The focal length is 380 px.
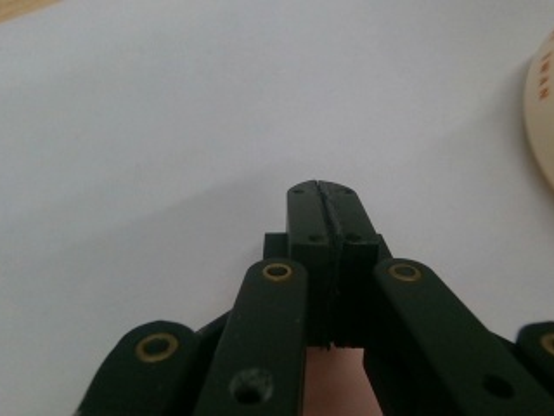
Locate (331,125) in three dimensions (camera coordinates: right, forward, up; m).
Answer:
(0.020, 0.137, 0.030)

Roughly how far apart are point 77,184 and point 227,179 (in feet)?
0.164

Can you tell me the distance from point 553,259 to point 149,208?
0.137m

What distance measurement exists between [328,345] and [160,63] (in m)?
0.117

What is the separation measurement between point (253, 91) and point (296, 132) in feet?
0.076

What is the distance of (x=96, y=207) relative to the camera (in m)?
0.123

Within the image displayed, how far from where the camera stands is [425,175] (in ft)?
0.437

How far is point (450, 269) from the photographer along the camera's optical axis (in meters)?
0.124

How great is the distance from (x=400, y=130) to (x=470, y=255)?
50 mm

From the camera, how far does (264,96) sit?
0.456 feet

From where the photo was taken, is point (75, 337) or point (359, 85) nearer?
point (75, 337)

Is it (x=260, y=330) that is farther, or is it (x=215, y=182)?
(x=215, y=182)

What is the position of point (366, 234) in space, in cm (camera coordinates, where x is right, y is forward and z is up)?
(2.0, 8.2, -0.6)

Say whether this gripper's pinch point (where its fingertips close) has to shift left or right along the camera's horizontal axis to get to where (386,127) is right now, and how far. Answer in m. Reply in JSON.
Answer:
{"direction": "right", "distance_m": 0.030}

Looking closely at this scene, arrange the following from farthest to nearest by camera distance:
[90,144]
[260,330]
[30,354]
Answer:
[90,144], [30,354], [260,330]

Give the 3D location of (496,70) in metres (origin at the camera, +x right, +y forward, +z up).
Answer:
(0.088, 0.149, 0.055)

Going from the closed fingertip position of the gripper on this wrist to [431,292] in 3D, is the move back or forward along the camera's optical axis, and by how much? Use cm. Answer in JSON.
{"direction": "back", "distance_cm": 4.4}

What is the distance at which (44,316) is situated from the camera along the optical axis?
11.1cm

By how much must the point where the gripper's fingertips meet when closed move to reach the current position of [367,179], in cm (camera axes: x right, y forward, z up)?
(2.1, 1.9, 1.6)

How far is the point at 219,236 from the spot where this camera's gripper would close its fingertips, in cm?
3.1

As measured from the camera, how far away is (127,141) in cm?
13.0

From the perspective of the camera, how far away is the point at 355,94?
0.142m

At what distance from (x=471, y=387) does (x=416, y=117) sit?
4.41 inches

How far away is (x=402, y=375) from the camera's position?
66 millimetres

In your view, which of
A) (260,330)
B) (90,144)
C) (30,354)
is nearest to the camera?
(260,330)

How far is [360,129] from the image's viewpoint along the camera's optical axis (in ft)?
0.450
